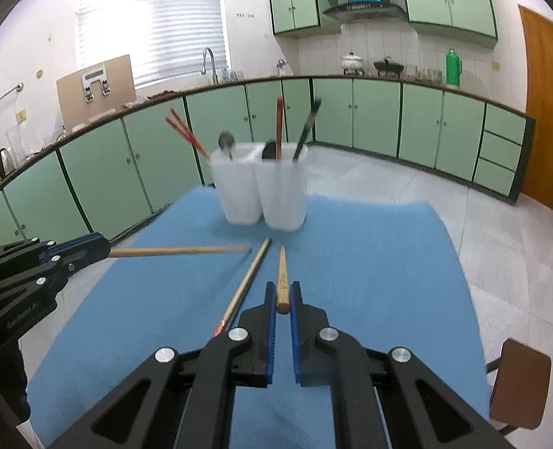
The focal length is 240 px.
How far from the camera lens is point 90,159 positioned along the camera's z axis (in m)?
0.991

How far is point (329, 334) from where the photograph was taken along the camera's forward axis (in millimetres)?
72

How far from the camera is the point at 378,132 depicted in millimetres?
1865

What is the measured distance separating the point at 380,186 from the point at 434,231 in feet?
4.312

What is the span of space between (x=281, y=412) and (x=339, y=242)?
0.249 m

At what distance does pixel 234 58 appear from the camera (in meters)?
1.909

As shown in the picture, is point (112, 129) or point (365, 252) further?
point (112, 129)

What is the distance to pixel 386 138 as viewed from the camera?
72.56 inches

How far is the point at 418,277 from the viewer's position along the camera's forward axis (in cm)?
26.8

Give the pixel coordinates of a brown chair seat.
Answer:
(520, 372)

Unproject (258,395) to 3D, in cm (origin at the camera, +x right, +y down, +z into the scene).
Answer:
(-1.8, 15.9, 17.6)

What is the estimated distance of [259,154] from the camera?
346mm

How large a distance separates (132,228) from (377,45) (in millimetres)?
2807

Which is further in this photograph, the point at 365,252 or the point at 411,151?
the point at 411,151

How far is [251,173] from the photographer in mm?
335

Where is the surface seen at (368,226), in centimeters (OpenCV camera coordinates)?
(15.2, 0.3, 36.7)

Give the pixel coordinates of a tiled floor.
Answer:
(511, 250)

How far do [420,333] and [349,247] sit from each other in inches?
6.45

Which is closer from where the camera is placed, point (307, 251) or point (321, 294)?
point (321, 294)
